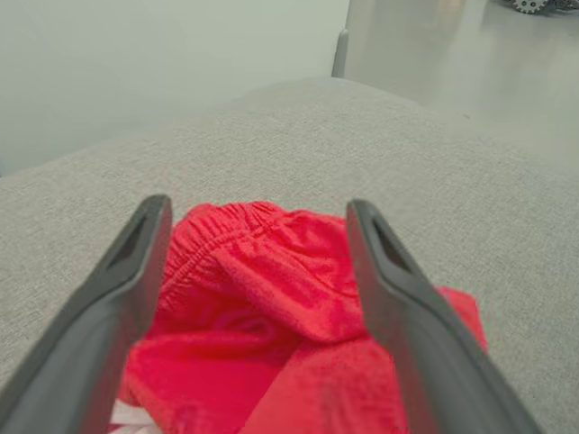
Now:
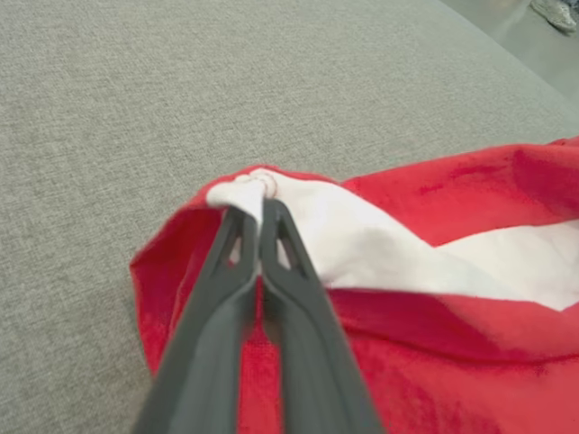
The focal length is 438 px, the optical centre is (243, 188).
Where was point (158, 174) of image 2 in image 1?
hidden
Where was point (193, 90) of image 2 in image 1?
hidden
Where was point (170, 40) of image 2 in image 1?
[91, 244]
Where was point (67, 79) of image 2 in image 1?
[1, 325]
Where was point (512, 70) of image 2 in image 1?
[428, 130]
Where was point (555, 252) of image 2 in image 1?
hidden
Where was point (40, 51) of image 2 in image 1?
out of view
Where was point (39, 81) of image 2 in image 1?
out of view
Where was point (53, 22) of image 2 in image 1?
out of view
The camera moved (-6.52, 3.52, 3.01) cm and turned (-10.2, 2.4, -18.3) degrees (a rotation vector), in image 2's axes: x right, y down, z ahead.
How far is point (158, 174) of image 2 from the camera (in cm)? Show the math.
Same point in image 1: hidden, so can't triangulate
Estimated depth ≈ 17.2 cm
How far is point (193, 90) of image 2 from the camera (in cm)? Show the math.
Same point in image 1: hidden, so can't triangulate
Estimated depth ≈ 21.3 cm
